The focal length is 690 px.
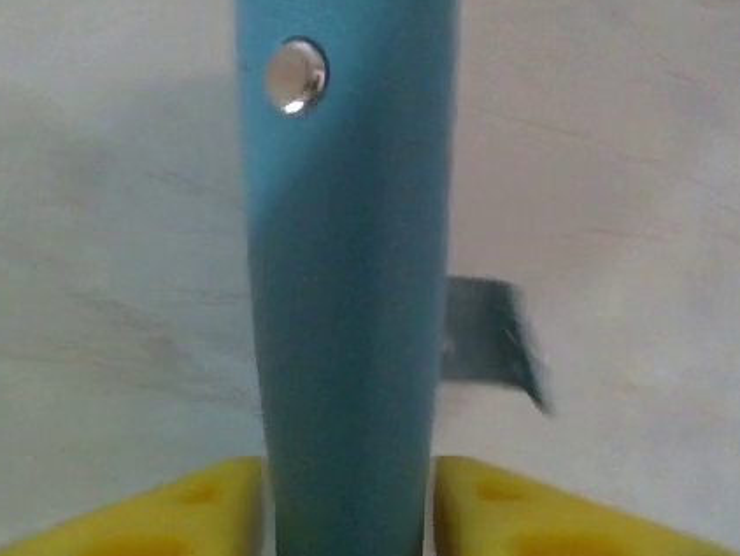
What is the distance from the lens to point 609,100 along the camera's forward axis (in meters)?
0.171

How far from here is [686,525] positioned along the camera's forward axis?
0.201 m

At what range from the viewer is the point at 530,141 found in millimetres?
162

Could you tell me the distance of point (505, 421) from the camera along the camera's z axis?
0.549ft

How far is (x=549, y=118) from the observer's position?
0.163 m

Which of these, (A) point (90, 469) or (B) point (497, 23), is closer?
(A) point (90, 469)

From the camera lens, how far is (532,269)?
16.6 centimetres

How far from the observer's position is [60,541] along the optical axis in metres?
0.069

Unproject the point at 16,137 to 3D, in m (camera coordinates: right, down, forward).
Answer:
(-0.060, -0.024, 0.112)

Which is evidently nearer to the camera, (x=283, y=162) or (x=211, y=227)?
(x=283, y=162)

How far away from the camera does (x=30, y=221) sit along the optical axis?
0.115 metres

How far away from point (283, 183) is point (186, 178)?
0.071 metres

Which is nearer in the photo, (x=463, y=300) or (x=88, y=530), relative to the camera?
(x=88, y=530)

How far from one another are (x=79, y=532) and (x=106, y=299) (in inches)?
2.31

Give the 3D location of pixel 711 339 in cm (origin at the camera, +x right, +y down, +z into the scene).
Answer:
(9.5, 1.7, 19.8)

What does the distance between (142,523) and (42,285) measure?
6.0 cm

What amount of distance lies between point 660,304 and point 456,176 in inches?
2.88
